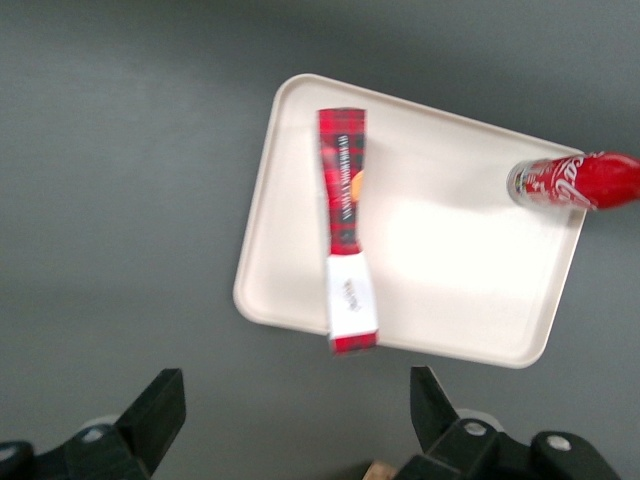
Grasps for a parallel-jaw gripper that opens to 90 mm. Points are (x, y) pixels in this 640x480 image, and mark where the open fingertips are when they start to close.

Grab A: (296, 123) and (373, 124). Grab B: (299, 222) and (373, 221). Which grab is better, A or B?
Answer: B

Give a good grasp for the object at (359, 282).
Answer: [[311, 236], [365, 231]]

